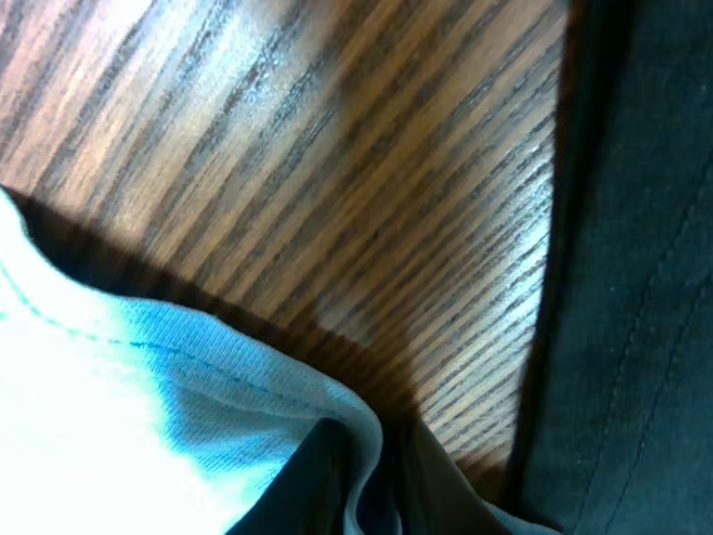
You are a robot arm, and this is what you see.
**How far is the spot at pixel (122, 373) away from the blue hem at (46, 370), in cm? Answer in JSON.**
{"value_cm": 1.4}

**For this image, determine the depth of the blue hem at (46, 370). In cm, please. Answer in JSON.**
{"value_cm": 9.0}

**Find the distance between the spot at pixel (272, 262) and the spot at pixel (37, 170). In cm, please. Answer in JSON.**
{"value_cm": 3.8}

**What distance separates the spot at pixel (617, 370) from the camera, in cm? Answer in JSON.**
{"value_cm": 8.2}

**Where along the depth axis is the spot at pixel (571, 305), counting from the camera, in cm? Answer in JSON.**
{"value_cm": 7.8}

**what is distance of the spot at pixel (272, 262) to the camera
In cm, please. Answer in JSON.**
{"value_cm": 7.9}

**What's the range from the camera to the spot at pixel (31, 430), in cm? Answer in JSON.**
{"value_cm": 9.8}

